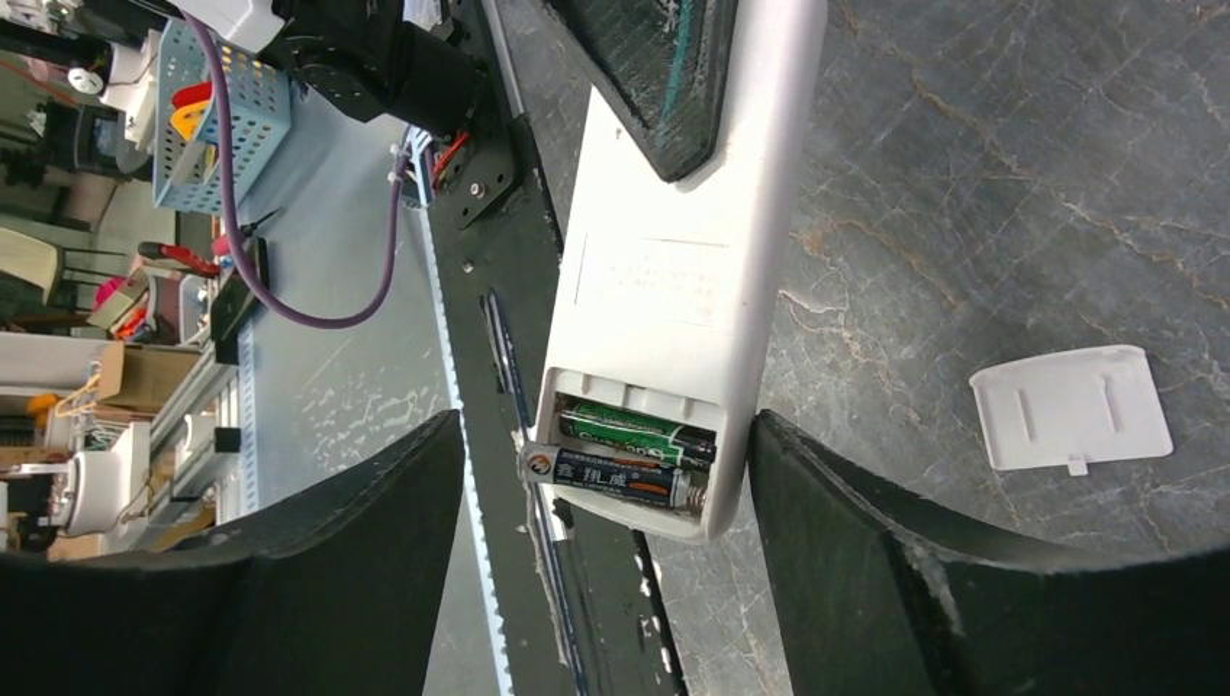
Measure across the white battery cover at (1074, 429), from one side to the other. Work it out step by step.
Actual span ≈ 4.0 cm
Opposite edges: (1056, 352), (1085, 475)
Apparent span = sqrt((1085 - 1056)^2 + (475 - 352)^2) = 126 px
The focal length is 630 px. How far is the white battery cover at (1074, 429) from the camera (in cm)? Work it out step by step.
Depth = focal length * actual span / apparent span = 630 * 4.0 / 126 = 20.0 cm
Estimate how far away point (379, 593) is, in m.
0.09
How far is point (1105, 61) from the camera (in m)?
0.21
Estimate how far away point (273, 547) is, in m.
0.07
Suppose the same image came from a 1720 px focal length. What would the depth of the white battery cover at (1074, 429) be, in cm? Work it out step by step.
Depth = focal length * actual span / apparent span = 1720 * 4.0 / 126 = 54.6 cm
